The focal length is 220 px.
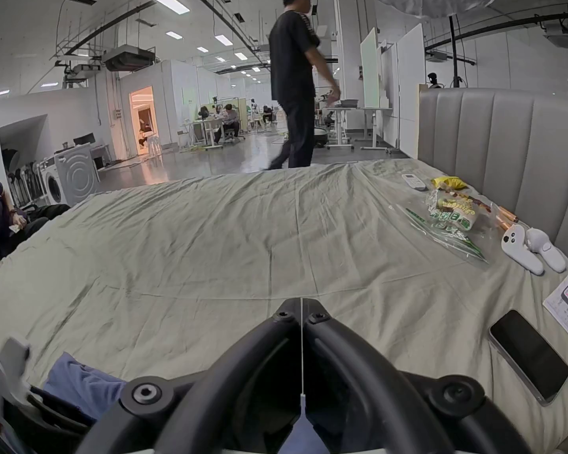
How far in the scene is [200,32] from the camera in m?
5.00

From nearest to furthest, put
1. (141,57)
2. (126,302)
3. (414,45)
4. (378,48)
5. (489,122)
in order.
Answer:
1. (126,302)
2. (489,122)
3. (414,45)
4. (378,48)
5. (141,57)

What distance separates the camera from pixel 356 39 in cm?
406.9

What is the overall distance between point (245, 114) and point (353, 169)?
614.2cm

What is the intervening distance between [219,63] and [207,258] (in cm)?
818.0

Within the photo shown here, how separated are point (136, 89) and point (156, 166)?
365.3cm

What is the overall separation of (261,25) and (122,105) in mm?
5320

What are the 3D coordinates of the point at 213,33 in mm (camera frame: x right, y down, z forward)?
(-2383, -5922, 5013)

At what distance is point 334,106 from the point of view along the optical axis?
142.26 inches

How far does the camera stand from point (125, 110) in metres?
5.52

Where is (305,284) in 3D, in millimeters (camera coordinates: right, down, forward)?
(35, 96, 367)

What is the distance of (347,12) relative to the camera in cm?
372.5

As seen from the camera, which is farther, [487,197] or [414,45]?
[414,45]

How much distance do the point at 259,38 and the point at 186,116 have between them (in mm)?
3695

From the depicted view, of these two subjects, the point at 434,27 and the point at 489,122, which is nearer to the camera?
the point at 489,122

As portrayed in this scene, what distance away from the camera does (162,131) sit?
237.06 inches

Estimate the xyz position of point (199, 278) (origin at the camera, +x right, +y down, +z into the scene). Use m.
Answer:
(-0.161, 0.098, 0.403)

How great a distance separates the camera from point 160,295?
0.36 metres

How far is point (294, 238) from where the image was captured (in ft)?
1.61

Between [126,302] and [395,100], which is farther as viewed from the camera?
[395,100]

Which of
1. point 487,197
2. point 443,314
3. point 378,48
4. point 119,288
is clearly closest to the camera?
point 443,314

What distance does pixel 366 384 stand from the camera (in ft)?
0.17

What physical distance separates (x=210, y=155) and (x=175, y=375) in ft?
16.11
